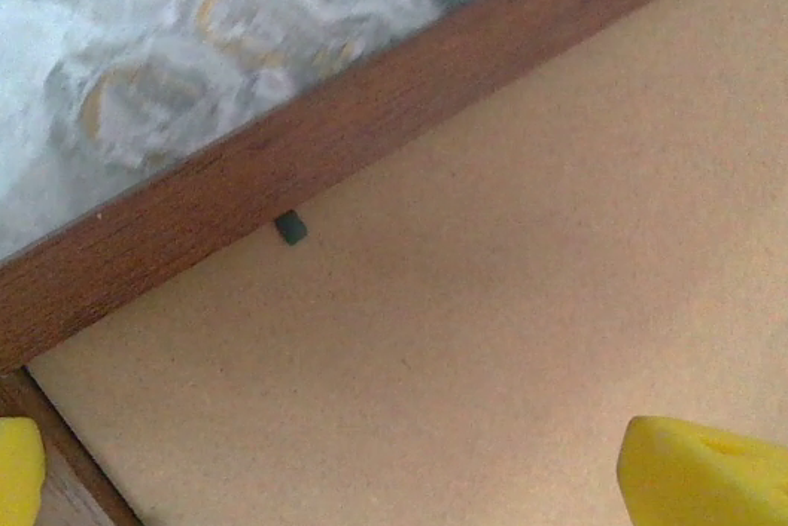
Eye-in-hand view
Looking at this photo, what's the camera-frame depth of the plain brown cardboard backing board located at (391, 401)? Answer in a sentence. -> The camera is separated from the plain brown cardboard backing board located at (391, 401) by 125 mm.
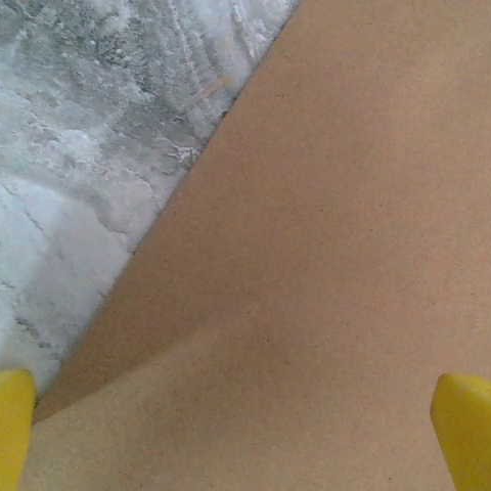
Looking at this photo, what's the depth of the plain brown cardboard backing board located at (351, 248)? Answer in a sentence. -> The camera is separated from the plain brown cardboard backing board located at (351, 248) by 131 mm.
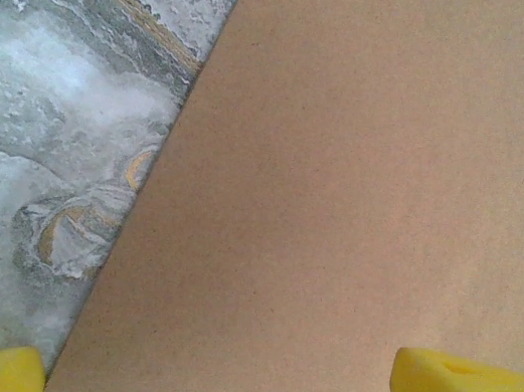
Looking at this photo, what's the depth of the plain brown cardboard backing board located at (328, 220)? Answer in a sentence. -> The camera is separated from the plain brown cardboard backing board located at (328, 220) by 133 mm.
